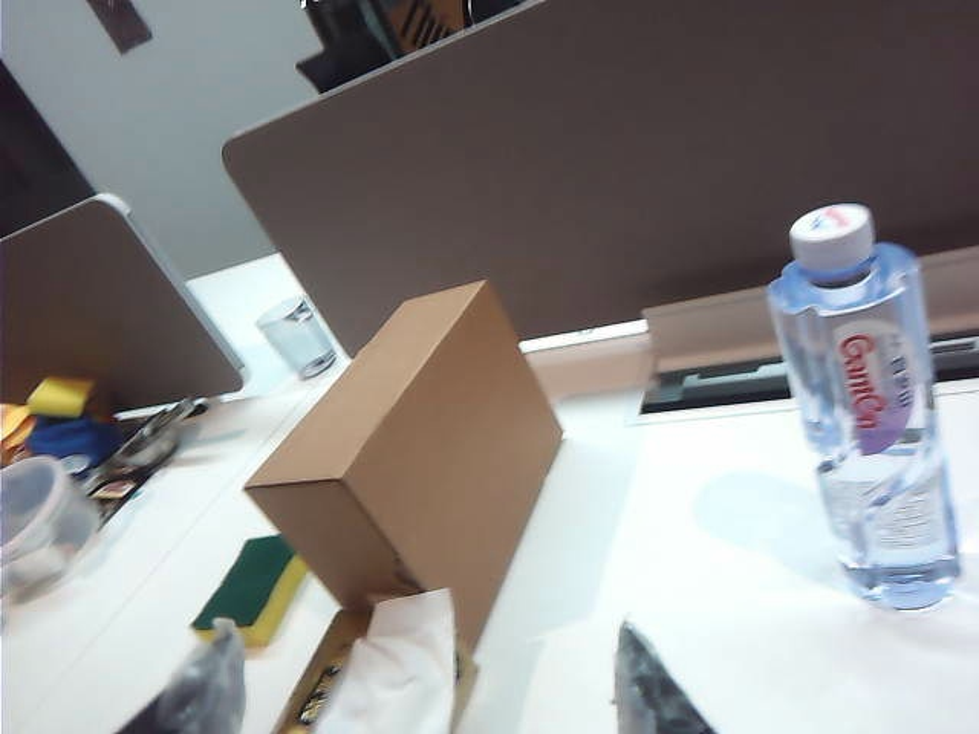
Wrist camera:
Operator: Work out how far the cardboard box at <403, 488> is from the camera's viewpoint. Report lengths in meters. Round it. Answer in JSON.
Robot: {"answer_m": 0.44}
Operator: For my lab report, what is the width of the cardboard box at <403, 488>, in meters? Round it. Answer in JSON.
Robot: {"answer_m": 0.24}
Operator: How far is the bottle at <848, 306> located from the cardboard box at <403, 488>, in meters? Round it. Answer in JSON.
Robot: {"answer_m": 0.28}
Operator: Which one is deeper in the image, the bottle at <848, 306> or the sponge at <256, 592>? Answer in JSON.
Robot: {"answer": "sponge"}
